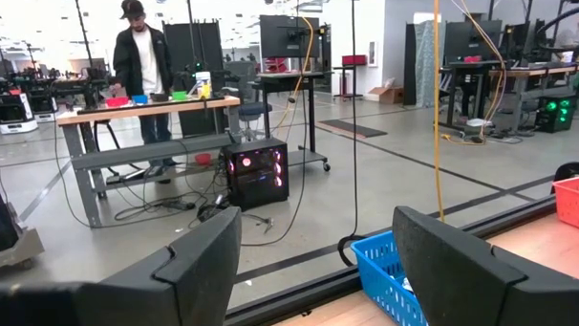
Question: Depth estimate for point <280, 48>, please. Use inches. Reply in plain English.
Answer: Point <280, 48> lies at roughly 86.7in from the camera.

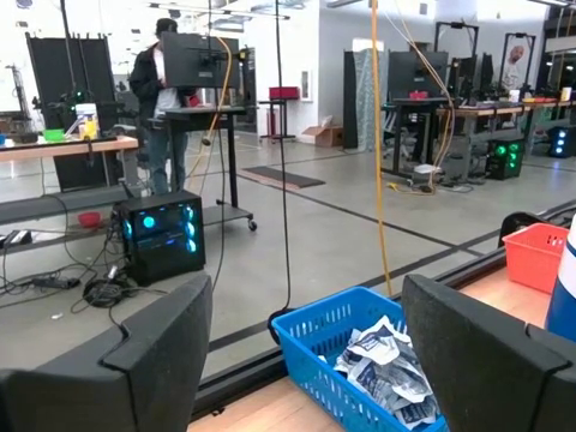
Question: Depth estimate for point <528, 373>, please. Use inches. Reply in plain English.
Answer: Point <528, 373> lies at roughly 2.4in from the camera.

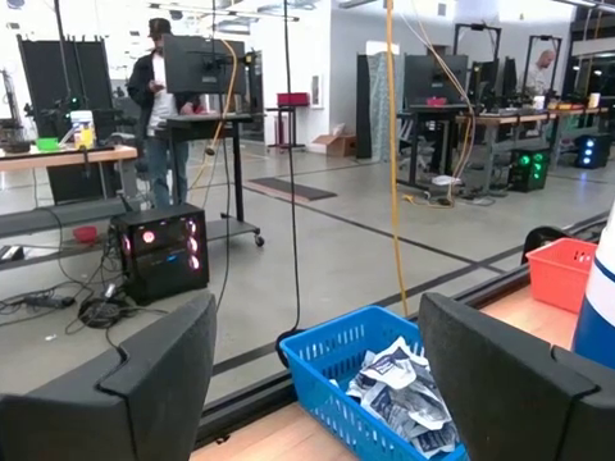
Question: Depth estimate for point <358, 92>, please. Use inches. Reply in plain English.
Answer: Point <358, 92> lies at roughly 182.5in from the camera.

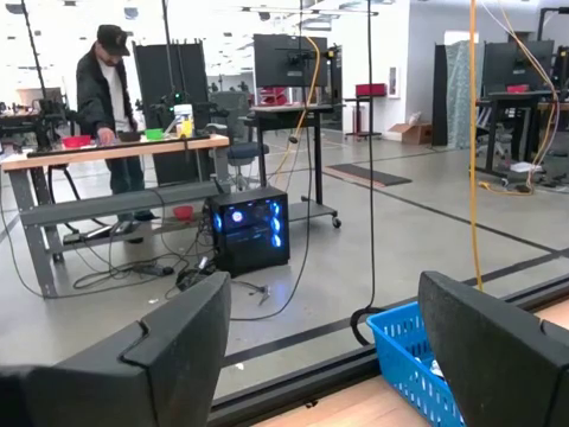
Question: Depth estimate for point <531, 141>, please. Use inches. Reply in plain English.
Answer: Point <531, 141> lies at roughly 128.0in from the camera.

